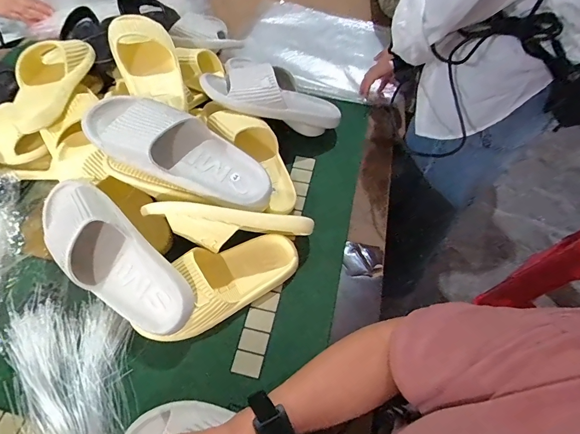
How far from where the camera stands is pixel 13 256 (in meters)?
0.554

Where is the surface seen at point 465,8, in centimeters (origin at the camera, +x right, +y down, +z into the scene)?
(21.8, -25.9, 43.4)

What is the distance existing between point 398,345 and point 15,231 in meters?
0.608

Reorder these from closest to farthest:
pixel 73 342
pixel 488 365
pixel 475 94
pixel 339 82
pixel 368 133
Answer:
pixel 488 365
pixel 73 342
pixel 475 94
pixel 368 133
pixel 339 82

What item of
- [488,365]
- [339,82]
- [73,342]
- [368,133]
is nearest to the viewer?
[488,365]

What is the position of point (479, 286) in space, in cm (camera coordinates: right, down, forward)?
(72.5, 26.5, 133.6)

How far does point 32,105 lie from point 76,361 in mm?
415

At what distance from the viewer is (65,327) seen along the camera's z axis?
1.625 ft

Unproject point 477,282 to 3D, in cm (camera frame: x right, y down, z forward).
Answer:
(71.9, 25.3, 133.8)

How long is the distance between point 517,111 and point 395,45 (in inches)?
8.75

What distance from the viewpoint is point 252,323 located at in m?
0.511

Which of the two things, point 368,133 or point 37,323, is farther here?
point 368,133

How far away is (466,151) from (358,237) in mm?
261

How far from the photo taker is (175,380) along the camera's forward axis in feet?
1.540

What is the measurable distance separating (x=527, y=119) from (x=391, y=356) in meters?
0.458

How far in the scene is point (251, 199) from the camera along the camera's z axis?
1.720 feet

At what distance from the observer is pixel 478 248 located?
134.5 centimetres

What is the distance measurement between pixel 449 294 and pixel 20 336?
1251mm

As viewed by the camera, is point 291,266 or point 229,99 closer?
point 291,266

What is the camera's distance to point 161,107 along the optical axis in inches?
20.56

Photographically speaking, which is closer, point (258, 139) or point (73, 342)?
point (73, 342)

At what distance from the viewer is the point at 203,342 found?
1.614 feet

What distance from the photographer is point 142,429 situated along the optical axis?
420 mm
